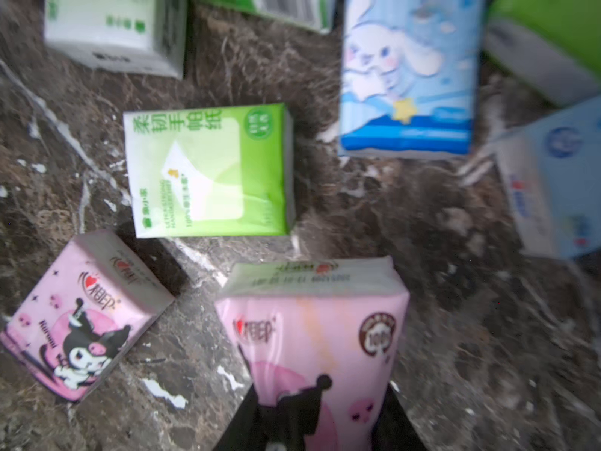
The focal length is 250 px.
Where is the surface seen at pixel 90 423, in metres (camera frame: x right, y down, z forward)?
(-0.137, 0.121, 0.173)

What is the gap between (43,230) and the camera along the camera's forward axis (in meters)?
0.165

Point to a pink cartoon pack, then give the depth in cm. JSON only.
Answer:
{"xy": [76, 316], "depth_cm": 13.1}

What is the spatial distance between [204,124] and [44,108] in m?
0.117

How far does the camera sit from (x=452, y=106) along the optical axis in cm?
9.5

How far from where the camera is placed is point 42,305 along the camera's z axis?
0.438ft

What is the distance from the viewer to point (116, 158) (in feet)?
0.496

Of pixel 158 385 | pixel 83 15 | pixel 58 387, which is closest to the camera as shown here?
pixel 83 15

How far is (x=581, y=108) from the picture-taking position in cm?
8.8

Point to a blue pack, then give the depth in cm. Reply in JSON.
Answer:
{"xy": [409, 78], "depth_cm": 9.5}

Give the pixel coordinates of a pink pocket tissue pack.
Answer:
(311, 324)

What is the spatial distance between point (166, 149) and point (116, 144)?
59 mm

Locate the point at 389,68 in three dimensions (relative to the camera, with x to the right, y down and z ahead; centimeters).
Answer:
(3.4, -5.6, 9.6)

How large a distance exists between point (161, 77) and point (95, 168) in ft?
0.204

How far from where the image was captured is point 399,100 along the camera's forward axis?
0.317 feet

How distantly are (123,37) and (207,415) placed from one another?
0.620ft

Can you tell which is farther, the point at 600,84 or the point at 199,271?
the point at 199,271

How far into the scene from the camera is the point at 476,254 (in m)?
0.121

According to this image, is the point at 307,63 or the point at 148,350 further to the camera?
the point at 148,350

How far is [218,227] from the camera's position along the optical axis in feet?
0.375
